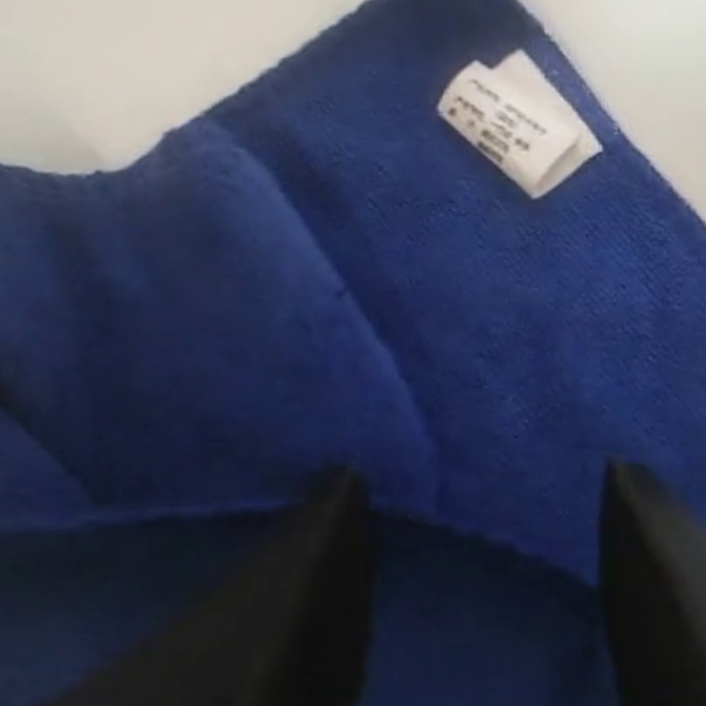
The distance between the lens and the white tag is 15.0 centimetres.
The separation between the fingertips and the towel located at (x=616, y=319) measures 4.3 centimetres.
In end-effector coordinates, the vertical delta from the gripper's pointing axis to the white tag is 4.8 centimetres up.
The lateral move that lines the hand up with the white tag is 0.7 centimetres to the right.
